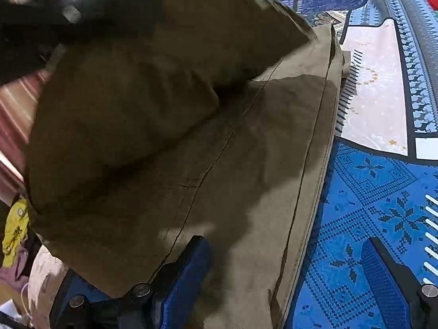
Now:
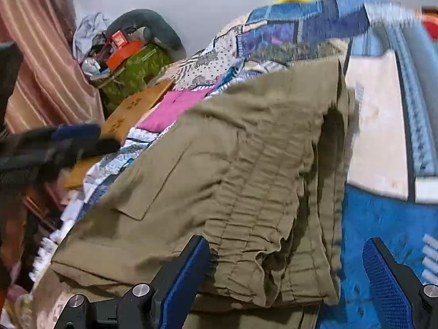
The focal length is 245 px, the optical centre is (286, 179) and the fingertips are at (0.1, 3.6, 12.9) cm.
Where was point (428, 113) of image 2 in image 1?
[429, 77]
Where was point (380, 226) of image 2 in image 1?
[377, 183]
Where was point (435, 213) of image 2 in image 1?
[437, 171]
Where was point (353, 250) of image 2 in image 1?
[346, 208]
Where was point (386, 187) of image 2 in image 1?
[383, 145]
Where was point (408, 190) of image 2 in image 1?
[408, 149]
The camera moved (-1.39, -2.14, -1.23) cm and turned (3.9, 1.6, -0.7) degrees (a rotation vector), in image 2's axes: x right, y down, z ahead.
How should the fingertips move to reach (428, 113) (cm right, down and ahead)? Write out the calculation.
In image 1: (429, 77)
Lens distortion: too large to triangulate
Estimated depth ≈ 26.9 cm
Right of the camera ≈ 18.2 cm
Down from the camera ≈ -8.5 cm
From the fingertips = (right, down, depth) - fingertips = (18.2, -8.5, 26.9) - (0.1, 3.6, 12.9) = (18.1, -12.1, 14.0) cm
Would closing now pinch that exact spot? no
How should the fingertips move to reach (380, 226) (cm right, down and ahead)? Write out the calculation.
In image 1: (377, 183)
Lens distortion: too large to triangulate
Estimated depth ≈ 17.8 cm
Right of the camera ≈ 7.3 cm
Down from the camera ≈ 3.6 cm
From the fingertips = (right, down, depth) - fingertips = (7.3, 3.6, 17.8) - (0.1, 3.6, 12.9) = (7.2, 0.0, 4.9) cm
Would closing now pinch that exact spot? no
